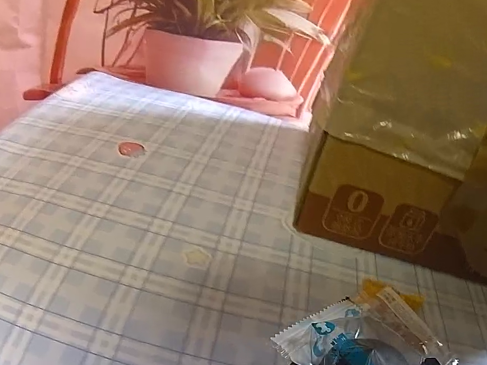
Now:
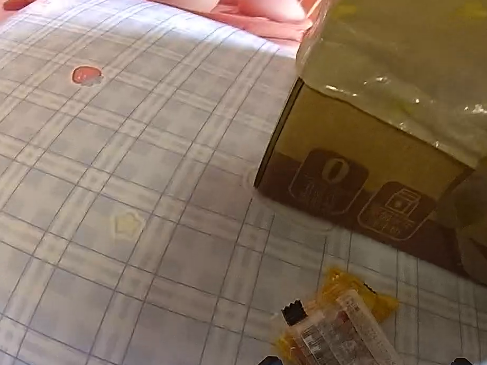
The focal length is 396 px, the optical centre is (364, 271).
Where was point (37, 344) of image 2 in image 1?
[132, 348]
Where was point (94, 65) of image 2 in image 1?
[135, 141]
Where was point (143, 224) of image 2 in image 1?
[210, 257]
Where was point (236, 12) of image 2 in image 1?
[237, 95]
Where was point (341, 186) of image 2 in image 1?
[363, 213]
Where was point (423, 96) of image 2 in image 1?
[416, 132]
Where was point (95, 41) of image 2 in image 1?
[130, 122]
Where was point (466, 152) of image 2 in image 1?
[454, 169]
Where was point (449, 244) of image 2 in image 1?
[455, 250]
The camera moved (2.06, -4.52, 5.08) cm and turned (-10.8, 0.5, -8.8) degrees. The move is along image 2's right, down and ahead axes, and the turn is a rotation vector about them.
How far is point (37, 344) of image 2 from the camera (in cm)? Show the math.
Same point in image 1: (132, 348)
Lens distortion: too large to triangulate
Estimated depth: about 12.9 cm
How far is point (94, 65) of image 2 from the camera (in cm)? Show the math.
Same point in image 1: (135, 141)
Lens distortion: too large to triangulate
Estimated depth: about 21.9 cm
